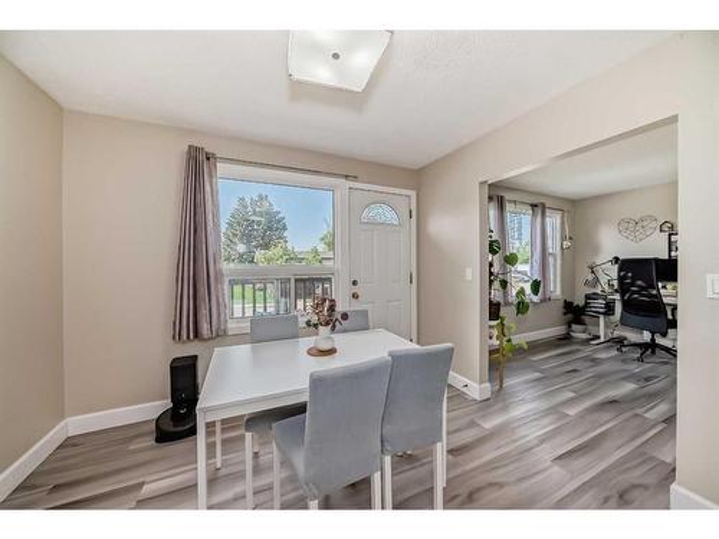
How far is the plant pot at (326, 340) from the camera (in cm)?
169.7
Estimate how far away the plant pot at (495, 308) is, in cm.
304.5
